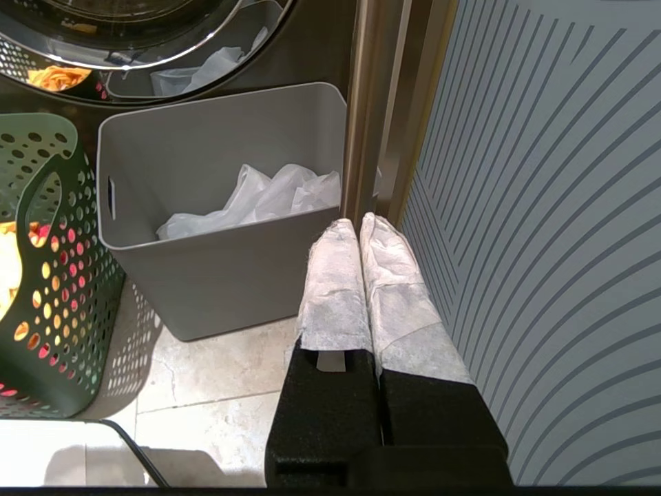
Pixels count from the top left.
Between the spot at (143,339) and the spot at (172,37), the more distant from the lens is the spot at (143,339).
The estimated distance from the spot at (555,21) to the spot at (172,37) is 56 centimetres.
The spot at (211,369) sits 73 centimetres from the camera.
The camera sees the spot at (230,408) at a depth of 70 centimetres.
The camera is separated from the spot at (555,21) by 20 centimetres.
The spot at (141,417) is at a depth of 69 centimetres.
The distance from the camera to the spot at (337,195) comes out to 65 centimetres.
